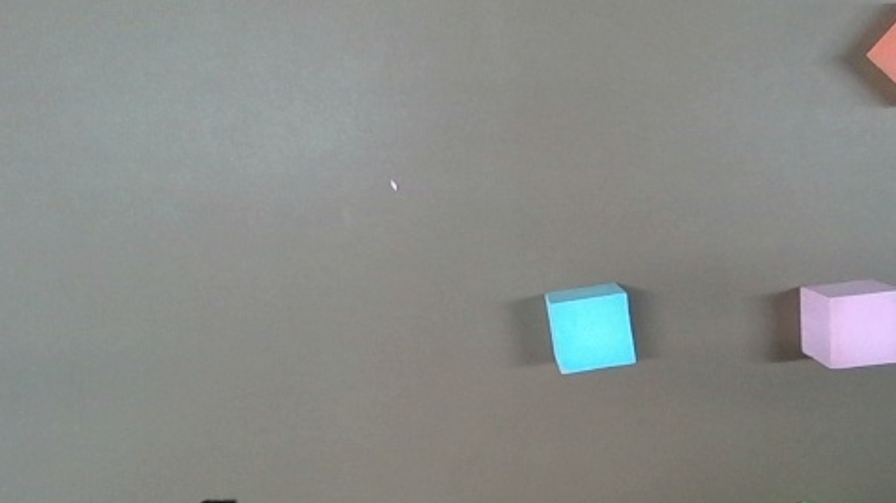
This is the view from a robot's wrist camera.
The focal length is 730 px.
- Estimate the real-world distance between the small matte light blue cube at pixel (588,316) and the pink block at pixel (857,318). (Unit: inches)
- approximately 8.5 inches
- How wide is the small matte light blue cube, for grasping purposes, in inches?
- approximately 2.5 inches
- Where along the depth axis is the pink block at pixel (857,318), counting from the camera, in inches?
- approximately 22.7 inches
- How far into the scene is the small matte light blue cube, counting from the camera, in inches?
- approximately 22.8 inches
